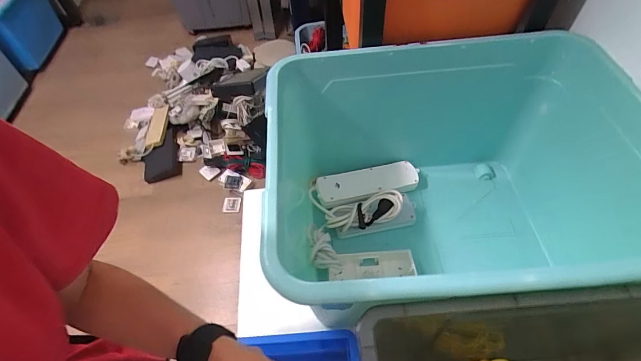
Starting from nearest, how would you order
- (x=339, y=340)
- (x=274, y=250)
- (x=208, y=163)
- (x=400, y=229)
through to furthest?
(x=274, y=250) → (x=339, y=340) → (x=400, y=229) → (x=208, y=163)

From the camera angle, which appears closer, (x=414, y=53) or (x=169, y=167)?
(x=414, y=53)

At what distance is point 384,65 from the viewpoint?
0.64 meters

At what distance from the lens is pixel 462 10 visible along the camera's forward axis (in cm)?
69.4

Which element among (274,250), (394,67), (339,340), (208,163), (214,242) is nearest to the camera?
(274,250)

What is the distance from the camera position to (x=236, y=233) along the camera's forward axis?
5.363 feet

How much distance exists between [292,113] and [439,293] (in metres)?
0.48

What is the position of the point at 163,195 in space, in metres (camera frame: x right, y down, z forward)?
(-0.854, 0.081, 1.838)

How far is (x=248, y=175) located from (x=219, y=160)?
0.19 m

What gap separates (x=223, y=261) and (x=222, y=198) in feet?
1.10

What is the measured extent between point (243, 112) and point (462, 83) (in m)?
1.26

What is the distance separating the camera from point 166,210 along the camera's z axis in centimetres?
178.3

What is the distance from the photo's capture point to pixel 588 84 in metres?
0.64

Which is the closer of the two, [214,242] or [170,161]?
[214,242]

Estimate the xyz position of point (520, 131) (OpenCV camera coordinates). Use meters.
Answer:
(0.453, -0.110, 0.767)

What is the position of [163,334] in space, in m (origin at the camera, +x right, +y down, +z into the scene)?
(-0.165, 0.161, 0.355)

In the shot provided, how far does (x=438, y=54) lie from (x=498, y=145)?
311 millimetres

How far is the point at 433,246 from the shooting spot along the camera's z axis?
0.75 meters

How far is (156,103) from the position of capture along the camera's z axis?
81.84 inches

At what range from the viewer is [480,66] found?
0.66 metres

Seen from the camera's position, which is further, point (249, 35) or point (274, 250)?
point (249, 35)

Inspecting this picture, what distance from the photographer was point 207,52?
88.17 inches

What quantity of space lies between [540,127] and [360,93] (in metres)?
0.41
